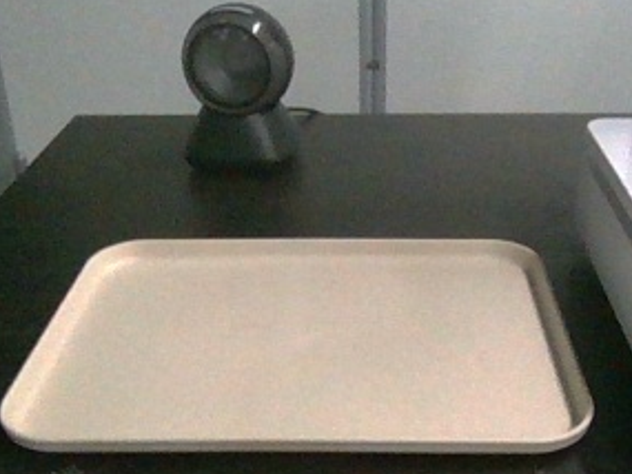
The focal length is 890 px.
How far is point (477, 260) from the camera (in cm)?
60.5
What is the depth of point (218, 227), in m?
0.666
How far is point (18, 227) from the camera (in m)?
0.671
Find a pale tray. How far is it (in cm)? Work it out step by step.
Pixel: (180, 346)
Opposite edges: (36, 345), (568, 345)
Size in pixels = 568 − 36 = 532 px
Physical size ≈ 30.1 cm
Distance from the camera = focal length × physical size ÷ size in pixels = 890 × 30.1 ÷ 532 = 50.4 cm
